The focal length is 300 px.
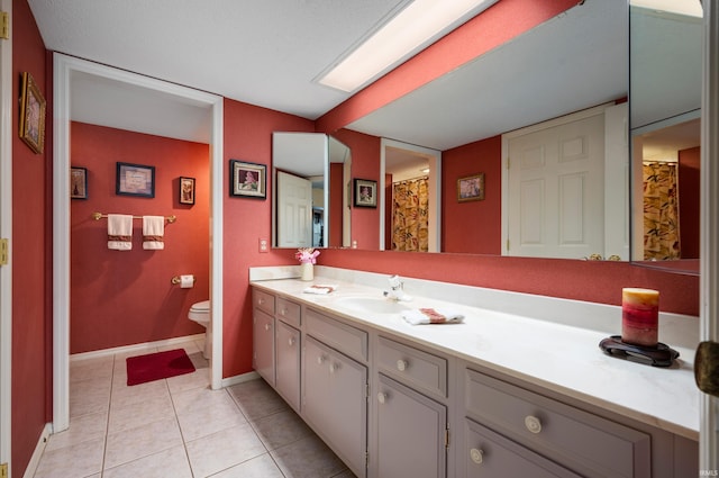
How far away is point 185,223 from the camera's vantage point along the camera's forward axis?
3629 mm

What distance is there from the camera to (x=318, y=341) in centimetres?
171

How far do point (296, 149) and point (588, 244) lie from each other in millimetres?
2334

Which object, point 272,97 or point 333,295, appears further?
point 272,97

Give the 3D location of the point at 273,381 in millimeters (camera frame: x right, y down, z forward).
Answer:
(-641, 1065, 2250)

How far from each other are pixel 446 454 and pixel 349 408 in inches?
22.3

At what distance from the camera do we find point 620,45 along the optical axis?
3.55 ft

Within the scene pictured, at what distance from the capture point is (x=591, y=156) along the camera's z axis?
114 centimetres

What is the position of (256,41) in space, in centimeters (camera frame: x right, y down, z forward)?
(-60, -116, 177)

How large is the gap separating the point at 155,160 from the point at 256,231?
1.79 m

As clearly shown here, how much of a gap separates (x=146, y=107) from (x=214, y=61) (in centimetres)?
122

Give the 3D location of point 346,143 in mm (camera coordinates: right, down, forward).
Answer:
(-107, -789, 2490)

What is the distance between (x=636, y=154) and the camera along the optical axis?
1.03 meters

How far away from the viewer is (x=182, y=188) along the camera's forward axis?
3.57 metres

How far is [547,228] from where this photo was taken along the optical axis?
1.27 m

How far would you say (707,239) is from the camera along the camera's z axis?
445 mm

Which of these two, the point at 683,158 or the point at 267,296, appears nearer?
the point at 683,158

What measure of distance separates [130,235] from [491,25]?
3.63 meters

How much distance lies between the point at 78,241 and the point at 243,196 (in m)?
1.94

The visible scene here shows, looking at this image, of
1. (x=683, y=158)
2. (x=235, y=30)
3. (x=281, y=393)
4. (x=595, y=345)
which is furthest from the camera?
(x=281, y=393)

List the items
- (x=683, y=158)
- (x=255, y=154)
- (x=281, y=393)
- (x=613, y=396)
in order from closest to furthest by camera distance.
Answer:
(x=613, y=396) < (x=683, y=158) < (x=281, y=393) < (x=255, y=154)

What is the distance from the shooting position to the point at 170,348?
134 inches
